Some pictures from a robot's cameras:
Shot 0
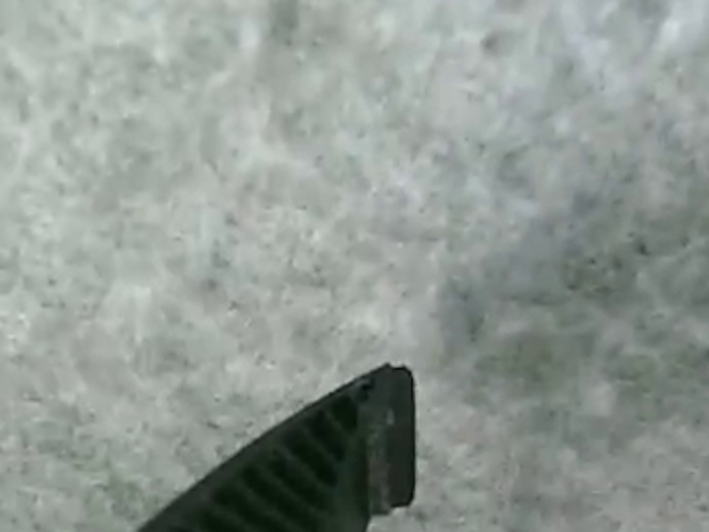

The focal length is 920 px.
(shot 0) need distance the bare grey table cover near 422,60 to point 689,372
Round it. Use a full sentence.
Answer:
In the real scene, the bare grey table cover near 422,60 and point 689,372 are separated by 6 centimetres, point to point.
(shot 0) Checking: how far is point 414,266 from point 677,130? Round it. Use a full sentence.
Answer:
In the real scene, point 414,266 and point 677,130 are separated by 4 centimetres, point to point.
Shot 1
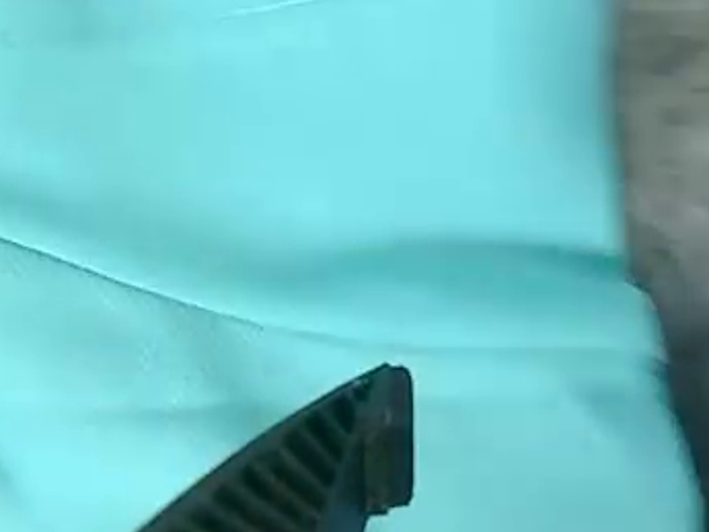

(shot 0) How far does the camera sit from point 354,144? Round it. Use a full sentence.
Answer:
The depth of point 354,144 is 12 centimetres.
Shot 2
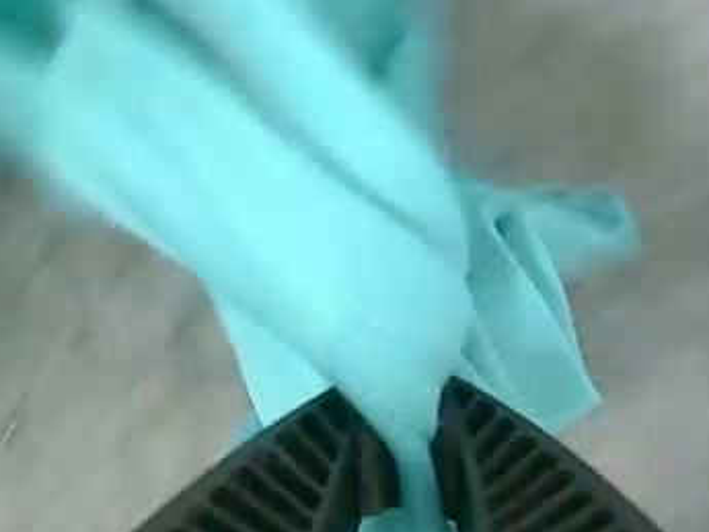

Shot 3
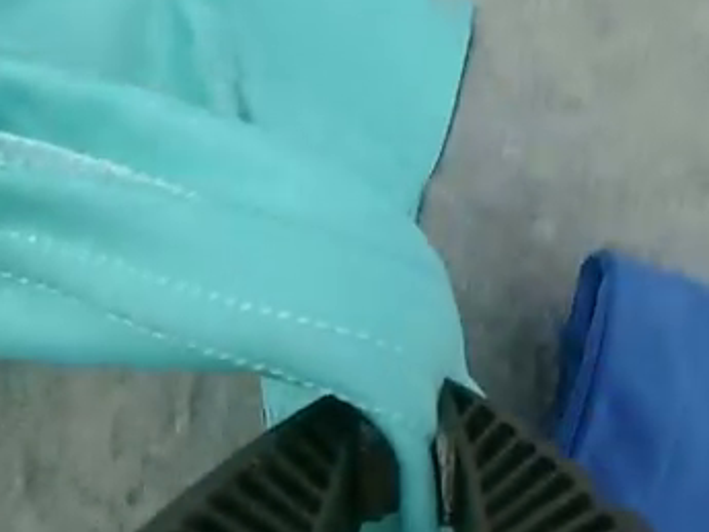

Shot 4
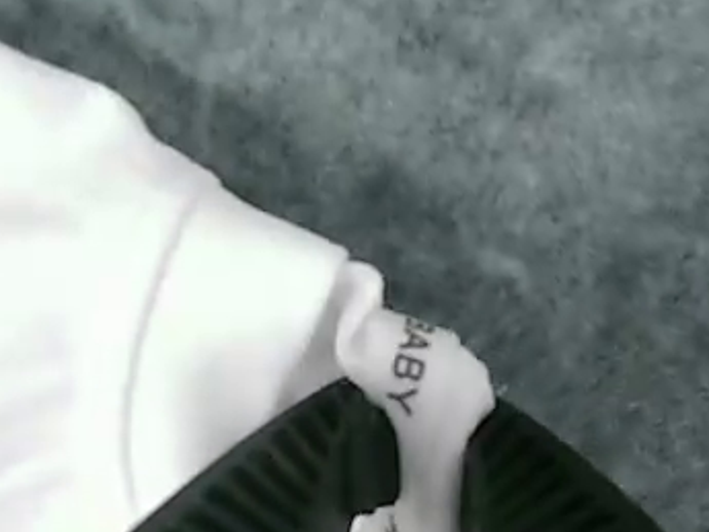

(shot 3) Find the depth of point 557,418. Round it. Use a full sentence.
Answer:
The estimated depth of point 557,418 from the camera is 35 centimetres.
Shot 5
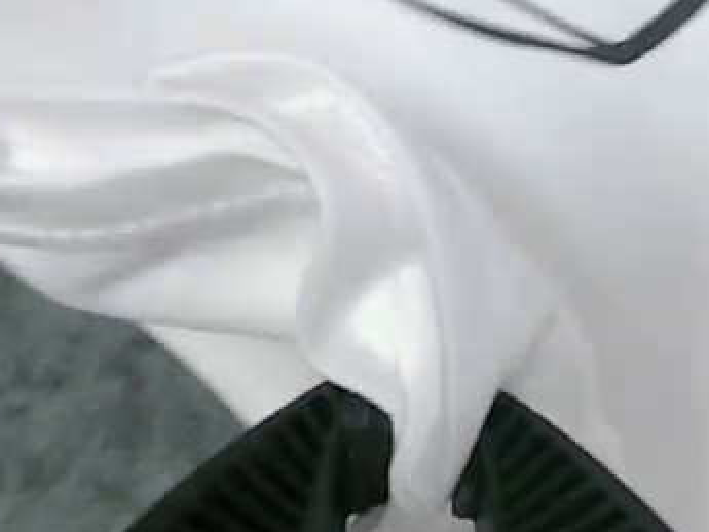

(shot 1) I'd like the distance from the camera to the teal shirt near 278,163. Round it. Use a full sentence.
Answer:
In camera coordinates, the teal shirt near 278,163 has a depth of 19 centimetres.
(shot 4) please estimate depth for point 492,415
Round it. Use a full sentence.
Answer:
Point 492,415 lies at roughly 12 centimetres from the camera.
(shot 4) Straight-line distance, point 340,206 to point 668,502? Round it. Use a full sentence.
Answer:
The Euclidean distance from point 340,206 to point 668,502 measures 7 centimetres.
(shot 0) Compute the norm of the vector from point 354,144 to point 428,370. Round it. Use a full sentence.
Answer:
Point 354,144 and point 428,370 are 4 centimetres apart.
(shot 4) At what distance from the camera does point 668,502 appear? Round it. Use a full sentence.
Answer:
The camera sees point 668,502 at a depth of 14 centimetres.
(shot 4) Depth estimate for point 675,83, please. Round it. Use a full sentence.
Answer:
The camera is separated from point 675,83 by 13 centimetres.
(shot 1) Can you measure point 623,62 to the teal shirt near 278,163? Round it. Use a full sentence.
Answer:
A string stretched from point 623,62 to the teal shirt near 278,163 would measure 7 centimetres.
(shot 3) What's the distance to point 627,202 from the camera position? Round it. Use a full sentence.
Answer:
The camera is separated from point 627,202 by 39 centimetres.
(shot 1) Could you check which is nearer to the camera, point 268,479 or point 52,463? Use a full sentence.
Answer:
Of point 268,479 and point 52,463, nearest the camera position is point 268,479.
